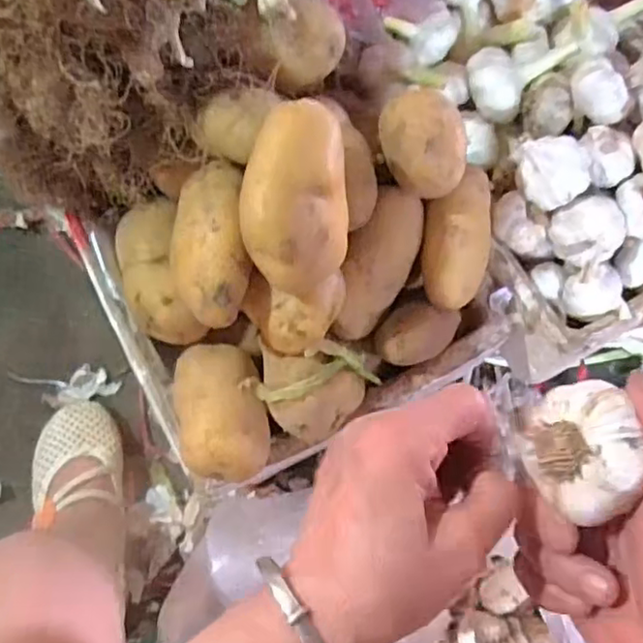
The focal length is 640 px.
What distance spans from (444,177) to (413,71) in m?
0.154

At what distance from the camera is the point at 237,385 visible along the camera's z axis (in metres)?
0.487

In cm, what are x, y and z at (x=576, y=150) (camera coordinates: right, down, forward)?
(21.0, -14.1, 52.2)

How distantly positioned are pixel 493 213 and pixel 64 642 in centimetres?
44.9

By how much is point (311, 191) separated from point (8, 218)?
61.7cm

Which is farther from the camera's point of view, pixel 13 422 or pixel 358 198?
pixel 13 422

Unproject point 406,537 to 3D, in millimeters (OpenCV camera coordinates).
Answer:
(32, 81, 238)

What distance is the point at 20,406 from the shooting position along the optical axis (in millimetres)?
758

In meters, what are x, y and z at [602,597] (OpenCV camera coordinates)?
(0.116, 0.114, 0.261)

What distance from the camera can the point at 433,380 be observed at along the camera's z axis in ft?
1.779

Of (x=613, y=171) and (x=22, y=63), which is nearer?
(x=22, y=63)

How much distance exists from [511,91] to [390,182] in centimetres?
16.7

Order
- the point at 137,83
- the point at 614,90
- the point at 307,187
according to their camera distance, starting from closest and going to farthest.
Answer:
the point at 307,187 → the point at 137,83 → the point at 614,90

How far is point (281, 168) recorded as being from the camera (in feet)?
1.326

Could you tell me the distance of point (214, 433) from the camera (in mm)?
464

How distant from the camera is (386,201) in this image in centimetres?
50.6

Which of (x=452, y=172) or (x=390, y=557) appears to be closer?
(x=390, y=557)

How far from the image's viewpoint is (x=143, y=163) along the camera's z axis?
51.5cm

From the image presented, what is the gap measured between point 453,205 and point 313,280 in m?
0.153

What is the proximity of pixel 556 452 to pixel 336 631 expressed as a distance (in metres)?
0.112

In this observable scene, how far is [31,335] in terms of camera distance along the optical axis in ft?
2.643

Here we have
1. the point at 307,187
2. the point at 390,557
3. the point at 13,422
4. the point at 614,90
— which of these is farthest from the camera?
the point at 13,422

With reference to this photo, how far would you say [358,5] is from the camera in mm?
547
